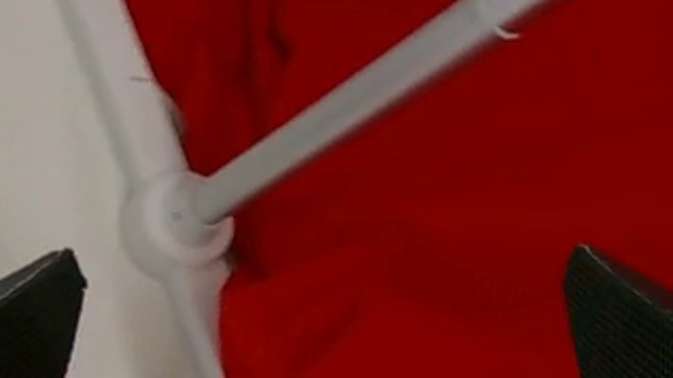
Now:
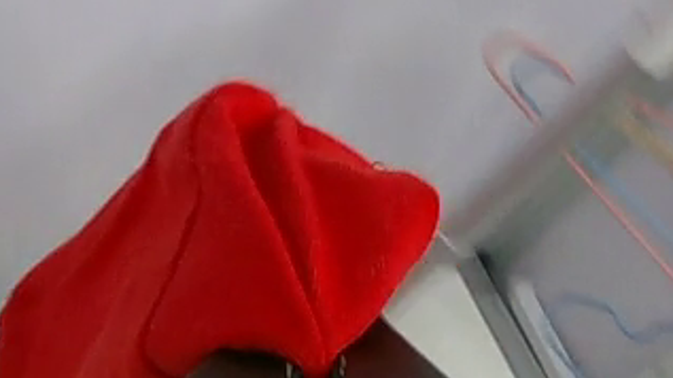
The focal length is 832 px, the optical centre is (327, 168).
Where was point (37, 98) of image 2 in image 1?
out of view
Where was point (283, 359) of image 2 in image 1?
on the gripper
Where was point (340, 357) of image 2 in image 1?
on the gripper
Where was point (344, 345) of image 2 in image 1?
on the gripper
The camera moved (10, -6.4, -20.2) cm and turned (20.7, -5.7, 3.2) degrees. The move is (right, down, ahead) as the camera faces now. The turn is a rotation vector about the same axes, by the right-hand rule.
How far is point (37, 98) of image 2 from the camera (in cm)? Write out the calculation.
Same point in image 1: out of view, so can't triangulate
Estimated depth ≈ 56.5 cm
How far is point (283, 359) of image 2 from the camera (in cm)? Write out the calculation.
Same point in image 1: it moves with the camera, so can't triangulate
Estimated depth ≈ 9.5 cm
